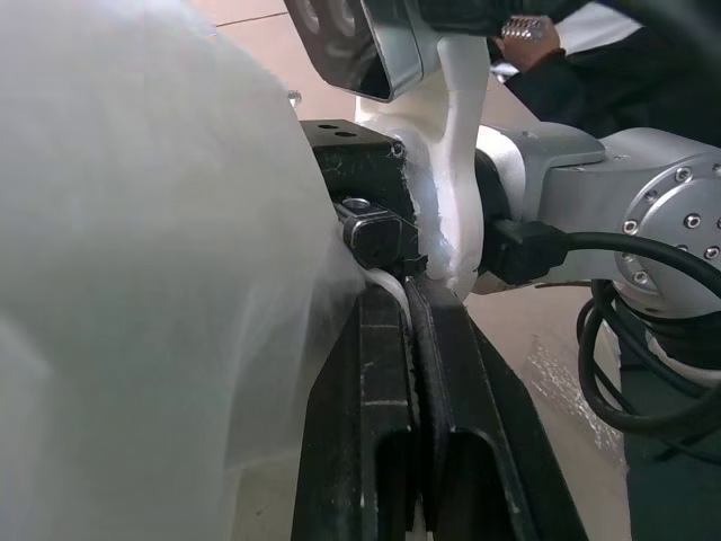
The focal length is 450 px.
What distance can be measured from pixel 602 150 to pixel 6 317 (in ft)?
0.59

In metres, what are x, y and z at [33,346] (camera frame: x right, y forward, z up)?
(-0.055, 0.074, -0.013)

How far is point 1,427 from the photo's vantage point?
72 mm

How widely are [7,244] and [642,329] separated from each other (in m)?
0.24

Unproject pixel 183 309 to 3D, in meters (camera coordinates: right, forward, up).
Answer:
(-0.027, 0.067, -0.006)

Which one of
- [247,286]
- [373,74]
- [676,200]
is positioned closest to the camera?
[247,286]

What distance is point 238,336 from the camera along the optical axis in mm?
72

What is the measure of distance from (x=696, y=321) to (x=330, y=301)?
0.563 feet

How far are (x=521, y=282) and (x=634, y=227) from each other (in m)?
0.06

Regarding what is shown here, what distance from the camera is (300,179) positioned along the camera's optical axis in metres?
0.08

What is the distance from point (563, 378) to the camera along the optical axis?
0.914ft

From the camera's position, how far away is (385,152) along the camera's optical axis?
0.364ft

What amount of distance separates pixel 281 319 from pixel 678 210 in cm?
15.3

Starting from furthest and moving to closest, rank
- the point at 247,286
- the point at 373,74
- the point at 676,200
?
the point at 676,200, the point at 373,74, the point at 247,286

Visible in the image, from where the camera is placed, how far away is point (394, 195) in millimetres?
115

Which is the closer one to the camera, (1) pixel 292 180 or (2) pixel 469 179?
(1) pixel 292 180

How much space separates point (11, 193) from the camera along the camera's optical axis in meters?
0.07

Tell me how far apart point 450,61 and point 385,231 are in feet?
0.14

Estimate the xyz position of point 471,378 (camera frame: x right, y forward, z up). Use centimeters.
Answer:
(1.6, 6.3, -1.5)

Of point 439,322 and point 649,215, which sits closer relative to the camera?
point 439,322

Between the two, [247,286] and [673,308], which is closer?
[247,286]

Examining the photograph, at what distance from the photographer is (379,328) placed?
0.231ft

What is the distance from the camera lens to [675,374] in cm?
19.6
